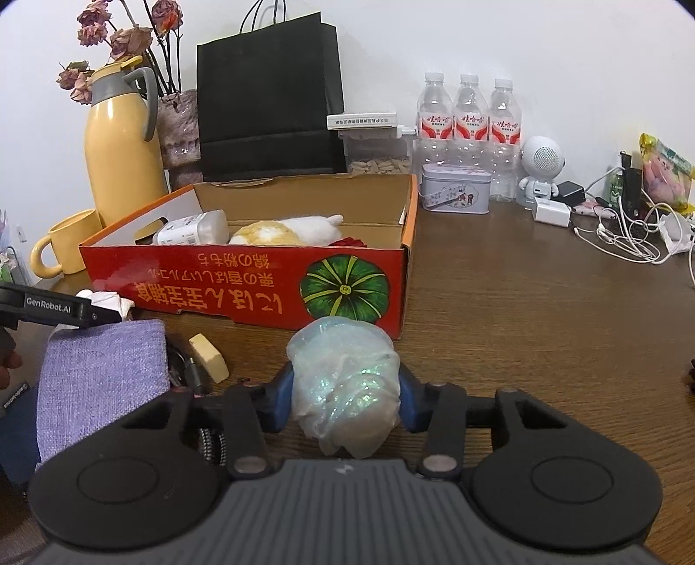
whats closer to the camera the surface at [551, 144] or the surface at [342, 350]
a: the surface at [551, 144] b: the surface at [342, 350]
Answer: b
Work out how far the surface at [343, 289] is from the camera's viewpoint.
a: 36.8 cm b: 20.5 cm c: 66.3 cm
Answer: b
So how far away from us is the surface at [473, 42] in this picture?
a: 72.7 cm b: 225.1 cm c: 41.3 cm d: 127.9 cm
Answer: c
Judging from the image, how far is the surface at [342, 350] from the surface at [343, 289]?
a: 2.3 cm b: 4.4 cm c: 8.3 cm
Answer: c
